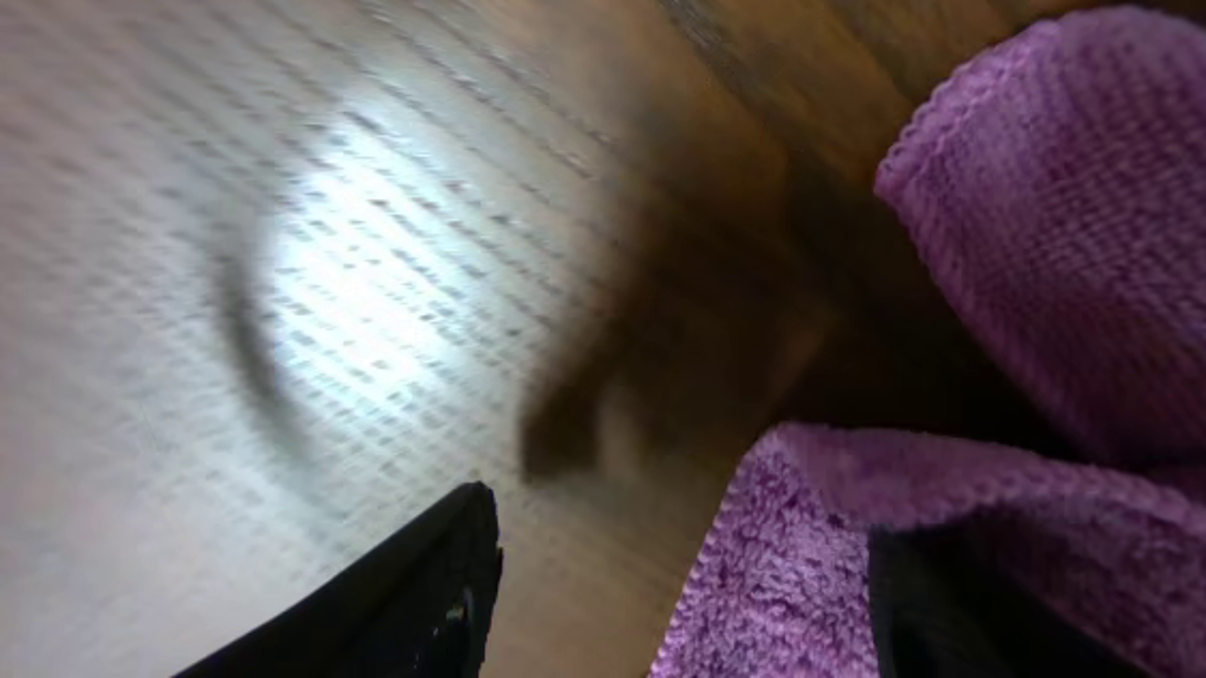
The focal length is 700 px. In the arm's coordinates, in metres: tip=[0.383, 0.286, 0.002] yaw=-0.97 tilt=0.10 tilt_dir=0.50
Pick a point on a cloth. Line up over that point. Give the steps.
Cloth: at (1127, 177)
Going straight down, the gripper lands at: (678, 485)
Error right in the picture: about 0.053 m
Error up in the picture: about 0.050 m
Picture right, in the arm's axes = (cos(yaw), sin(yaw)) = (cos(-0.97), sin(-0.97)) = (0.565, -0.825)
Picture up, in the arm's axes = (-sin(yaw), cos(yaw)) = (0.825, 0.565)
Move = error right * picture right + error up * picture up = 0.053 * (0.565, -0.825) + 0.050 * (0.825, 0.565) = (0.071, -0.015) m
Target = tip + move = (0.383, 0.286) + (0.071, -0.015) = (0.454, 0.271) m
Distance to move = sqrt(0.071^2 + (-0.015)^2) = 0.073 m
Lined up already (within 0.02 m)? 0.073 >= 0.02, so no
